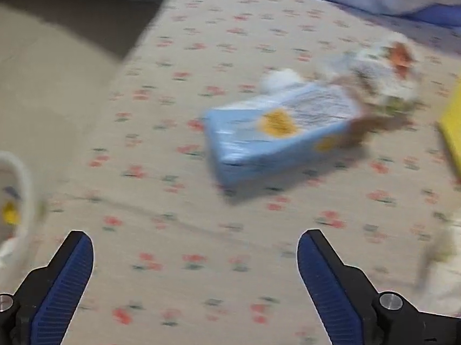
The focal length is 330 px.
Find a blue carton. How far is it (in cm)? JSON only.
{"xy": [264, 135], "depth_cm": 21.9}
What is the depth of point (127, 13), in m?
0.961
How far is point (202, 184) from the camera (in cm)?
24.2
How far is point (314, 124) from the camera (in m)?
0.215
